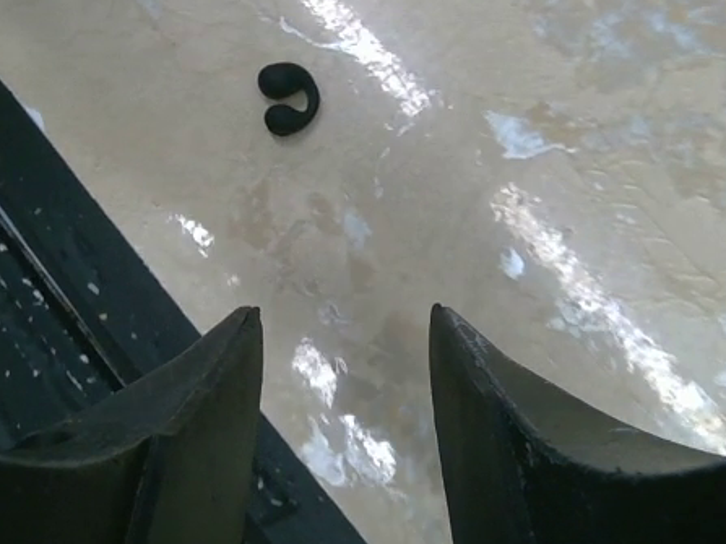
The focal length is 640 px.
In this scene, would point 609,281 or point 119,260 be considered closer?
point 609,281

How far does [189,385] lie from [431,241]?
0.508 feet

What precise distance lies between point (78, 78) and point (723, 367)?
0.271 m

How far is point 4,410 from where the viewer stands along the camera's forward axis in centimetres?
25.1

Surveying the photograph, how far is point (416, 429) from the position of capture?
0.237m

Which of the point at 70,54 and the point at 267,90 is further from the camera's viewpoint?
the point at 70,54

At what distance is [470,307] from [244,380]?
13.2 cm

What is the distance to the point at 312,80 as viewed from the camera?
0.799ft

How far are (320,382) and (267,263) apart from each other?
0.162 feet

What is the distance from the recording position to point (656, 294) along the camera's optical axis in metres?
0.229

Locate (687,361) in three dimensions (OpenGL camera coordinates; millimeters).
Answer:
(114, -31, -227)

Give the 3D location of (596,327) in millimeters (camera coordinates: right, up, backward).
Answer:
(84, -20, -231)

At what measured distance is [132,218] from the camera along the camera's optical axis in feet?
0.829

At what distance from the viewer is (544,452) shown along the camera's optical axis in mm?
67

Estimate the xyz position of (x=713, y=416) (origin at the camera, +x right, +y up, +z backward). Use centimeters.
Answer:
(12.2, -5.0, -22.6)

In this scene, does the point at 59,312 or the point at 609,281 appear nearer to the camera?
the point at 609,281

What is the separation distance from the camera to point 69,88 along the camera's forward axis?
258mm

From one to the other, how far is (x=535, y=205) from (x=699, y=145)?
6.2 centimetres

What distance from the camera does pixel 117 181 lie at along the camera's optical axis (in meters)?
0.254

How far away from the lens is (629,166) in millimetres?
232

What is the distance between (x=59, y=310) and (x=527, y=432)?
22.6 cm
